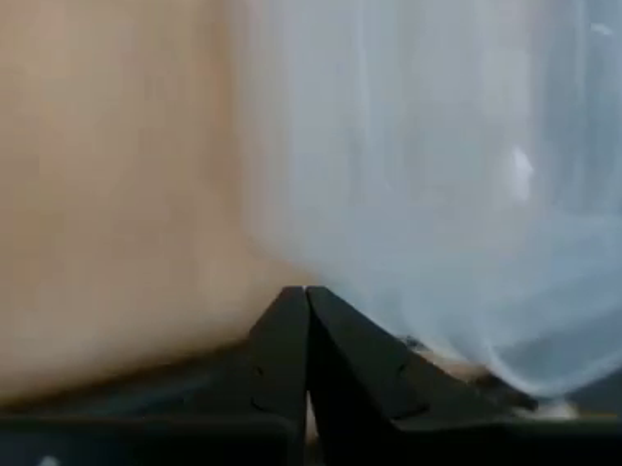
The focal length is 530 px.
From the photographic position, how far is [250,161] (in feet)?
0.67

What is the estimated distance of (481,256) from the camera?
0.916 feet

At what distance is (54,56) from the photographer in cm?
16.4

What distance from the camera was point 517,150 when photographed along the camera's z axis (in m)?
0.28

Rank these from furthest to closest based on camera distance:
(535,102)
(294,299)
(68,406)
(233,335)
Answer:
(535,102)
(233,335)
(68,406)
(294,299)

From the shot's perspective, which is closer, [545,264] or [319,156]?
[319,156]

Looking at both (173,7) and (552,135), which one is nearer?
(173,7)

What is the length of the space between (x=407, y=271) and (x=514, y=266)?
0.239 ft

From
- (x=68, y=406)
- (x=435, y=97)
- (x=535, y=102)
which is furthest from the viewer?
(x=535, y=102)

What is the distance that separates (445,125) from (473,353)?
117 mm

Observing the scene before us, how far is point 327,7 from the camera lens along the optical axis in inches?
8.43

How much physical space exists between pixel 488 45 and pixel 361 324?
8.57 inches

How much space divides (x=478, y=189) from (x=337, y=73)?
99mm

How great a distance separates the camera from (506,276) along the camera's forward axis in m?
0.29

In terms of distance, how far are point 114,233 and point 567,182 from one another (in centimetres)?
24.6

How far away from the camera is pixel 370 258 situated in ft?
0.80

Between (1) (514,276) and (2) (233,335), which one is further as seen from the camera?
(1) (514,276)

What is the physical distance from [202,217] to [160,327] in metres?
0.04

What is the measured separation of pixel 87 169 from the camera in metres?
0.17

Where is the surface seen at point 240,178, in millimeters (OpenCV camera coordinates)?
(-28, -21, 204)

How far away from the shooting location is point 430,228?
258 mm

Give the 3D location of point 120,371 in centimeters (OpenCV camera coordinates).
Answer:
(-7.0, 5.1, 19.0)

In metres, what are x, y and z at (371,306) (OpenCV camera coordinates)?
(0.026, 0.033, 0.246)
